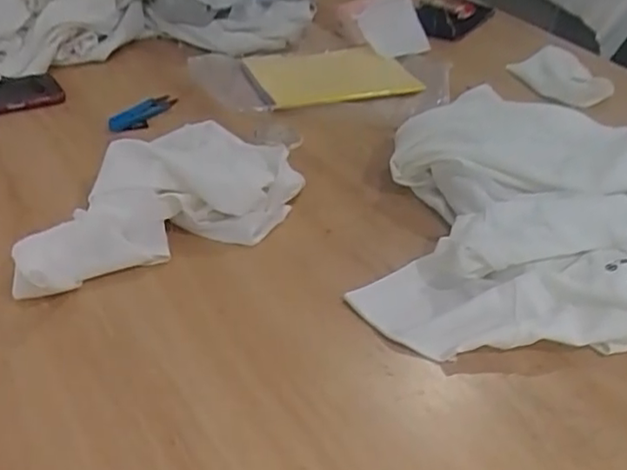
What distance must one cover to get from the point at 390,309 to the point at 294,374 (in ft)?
0.379

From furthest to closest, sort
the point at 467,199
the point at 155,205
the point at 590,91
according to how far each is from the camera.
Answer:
the point at 590,91
the point at 467,199
the point at 155,205

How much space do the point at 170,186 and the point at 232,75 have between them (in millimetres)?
343

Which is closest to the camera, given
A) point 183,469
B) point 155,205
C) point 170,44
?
point 183,469

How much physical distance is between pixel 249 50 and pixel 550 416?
31.06 inches

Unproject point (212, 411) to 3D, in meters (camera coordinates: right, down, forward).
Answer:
(-0.082, 0.144, 0.484)

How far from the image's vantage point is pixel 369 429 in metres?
0.478

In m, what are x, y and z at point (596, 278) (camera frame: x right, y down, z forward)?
(0.266, 0.041, 0.555)

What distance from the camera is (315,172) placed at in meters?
0.750

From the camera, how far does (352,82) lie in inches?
40.87

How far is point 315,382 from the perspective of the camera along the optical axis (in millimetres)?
507

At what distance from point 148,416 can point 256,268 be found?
202 millimetres

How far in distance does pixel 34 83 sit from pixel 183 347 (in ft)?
1.932

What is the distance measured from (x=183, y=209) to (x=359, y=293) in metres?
0.205

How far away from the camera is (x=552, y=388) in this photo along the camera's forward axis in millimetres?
514

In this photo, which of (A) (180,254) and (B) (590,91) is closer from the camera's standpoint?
(A) (180,254)

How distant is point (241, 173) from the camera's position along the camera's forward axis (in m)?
0.654

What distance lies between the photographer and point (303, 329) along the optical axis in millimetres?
554

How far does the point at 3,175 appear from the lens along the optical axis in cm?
73.9

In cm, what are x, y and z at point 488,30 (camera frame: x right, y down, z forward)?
(32.9, -38.3, 114.0)

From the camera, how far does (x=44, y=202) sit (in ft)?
2.219

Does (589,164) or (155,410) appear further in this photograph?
(589,164)
